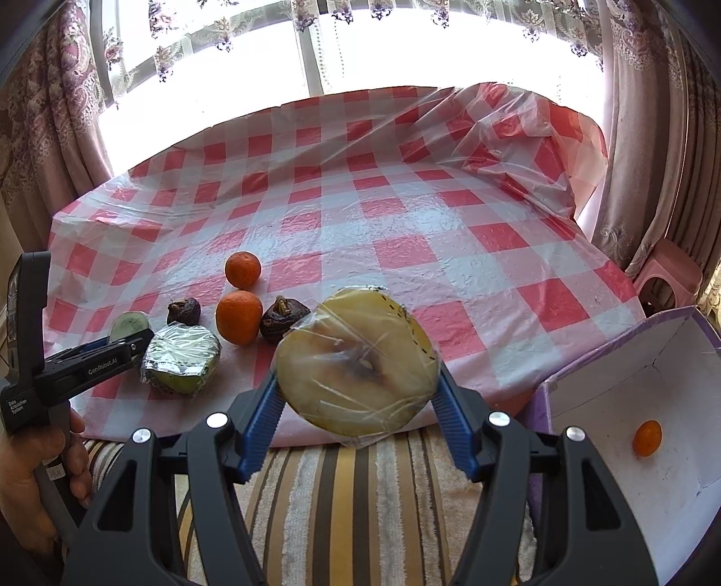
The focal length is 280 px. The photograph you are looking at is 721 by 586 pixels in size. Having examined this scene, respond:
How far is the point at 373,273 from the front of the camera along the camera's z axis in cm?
26.2

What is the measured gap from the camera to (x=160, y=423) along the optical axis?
16.6cm

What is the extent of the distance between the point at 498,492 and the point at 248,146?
0.686 m

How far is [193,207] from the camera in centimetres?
49.3

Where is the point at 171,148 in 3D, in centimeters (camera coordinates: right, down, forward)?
(-46.8, -36.8, 50.1)

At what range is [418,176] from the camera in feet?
1.466

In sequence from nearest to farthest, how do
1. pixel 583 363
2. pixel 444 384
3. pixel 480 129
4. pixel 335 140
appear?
1. pixel 444 384
2. pixel 583 363
3. pixel 480 129
4. pixel 335 140

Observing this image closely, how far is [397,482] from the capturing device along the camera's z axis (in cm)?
12.7

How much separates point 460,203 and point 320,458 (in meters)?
0.344

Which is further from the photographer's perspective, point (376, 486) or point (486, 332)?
point (486, 332)

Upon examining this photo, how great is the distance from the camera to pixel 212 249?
14.19 inches

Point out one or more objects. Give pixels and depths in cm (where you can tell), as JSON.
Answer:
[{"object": "wrapped yellow cut fruit", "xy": [358, 368], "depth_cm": 10.2}, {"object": "small orange fruit", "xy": [647, 438]}, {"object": "striped cloth", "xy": [343, 501], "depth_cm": 11.7}, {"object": "pink stool", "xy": [666, 274]}]

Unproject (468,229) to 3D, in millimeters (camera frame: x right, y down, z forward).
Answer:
(127, -79, 299)

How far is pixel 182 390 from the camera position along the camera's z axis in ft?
0.534

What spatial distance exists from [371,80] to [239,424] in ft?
2.507

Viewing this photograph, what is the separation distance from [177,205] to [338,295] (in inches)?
22.50

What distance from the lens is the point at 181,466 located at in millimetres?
60

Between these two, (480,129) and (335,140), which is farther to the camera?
(335,140)
